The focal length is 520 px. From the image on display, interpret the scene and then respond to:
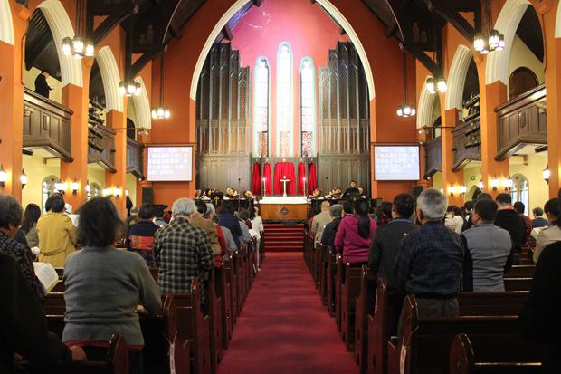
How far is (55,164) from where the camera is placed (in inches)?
617

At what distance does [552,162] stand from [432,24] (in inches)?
315

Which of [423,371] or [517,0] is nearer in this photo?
[423,371]

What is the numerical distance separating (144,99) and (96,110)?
321 cm

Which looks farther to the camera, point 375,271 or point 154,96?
point 154,96

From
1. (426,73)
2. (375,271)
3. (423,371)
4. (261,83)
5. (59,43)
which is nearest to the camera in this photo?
(423,371)

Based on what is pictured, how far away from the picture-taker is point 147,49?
51.6 feet

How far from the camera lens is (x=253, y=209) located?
530 inches

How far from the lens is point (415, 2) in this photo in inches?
599

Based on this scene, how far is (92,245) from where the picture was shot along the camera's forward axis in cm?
239

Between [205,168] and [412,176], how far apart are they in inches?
325

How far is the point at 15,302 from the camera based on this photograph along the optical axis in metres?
1.56

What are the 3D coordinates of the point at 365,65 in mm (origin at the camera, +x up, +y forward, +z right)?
(4240, 18328, 2959)

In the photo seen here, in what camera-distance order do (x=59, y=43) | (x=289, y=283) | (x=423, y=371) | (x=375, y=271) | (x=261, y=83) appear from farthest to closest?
(x=261, y=83) > (x=59, y=43) > (x=289, y=283) > (x=375, y=271) > (x=423, y=371)

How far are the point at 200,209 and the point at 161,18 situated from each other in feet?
37.3

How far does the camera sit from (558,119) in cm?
887

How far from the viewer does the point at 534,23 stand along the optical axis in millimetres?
13562

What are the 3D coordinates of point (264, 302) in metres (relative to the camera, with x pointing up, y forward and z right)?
(-1.73, 7.82, -0.24)

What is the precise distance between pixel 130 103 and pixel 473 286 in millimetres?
18181

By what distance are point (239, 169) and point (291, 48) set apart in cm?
610

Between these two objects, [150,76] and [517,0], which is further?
[150,76]

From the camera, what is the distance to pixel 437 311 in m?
2.93

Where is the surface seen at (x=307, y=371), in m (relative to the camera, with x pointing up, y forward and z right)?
(-1.59, 4.52, 0.23)
